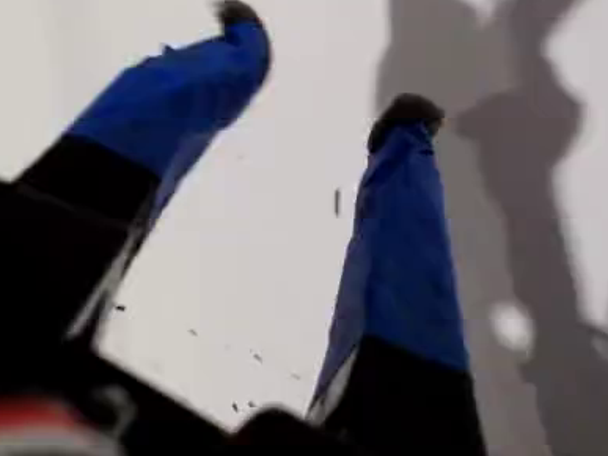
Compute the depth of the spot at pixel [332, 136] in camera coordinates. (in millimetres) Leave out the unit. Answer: 273
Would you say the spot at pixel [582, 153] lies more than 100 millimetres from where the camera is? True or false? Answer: true
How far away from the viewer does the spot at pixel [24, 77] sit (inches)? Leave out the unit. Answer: 13.2
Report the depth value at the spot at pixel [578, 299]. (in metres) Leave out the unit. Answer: 0.245
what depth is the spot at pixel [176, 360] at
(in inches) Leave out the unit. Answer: 12.8
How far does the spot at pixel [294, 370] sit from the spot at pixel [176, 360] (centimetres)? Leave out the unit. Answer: 5.5
